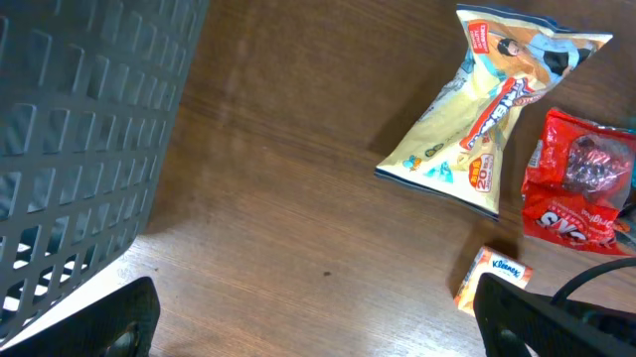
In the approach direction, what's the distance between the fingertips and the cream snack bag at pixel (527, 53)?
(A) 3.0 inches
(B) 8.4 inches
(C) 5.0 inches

(B) 8.4 inches

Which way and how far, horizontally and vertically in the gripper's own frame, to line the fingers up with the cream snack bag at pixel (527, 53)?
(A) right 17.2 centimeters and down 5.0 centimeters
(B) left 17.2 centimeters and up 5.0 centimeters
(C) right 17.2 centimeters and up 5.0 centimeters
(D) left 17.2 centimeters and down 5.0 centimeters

(C) right 17.2 centimeters and up 5.0 centimeters

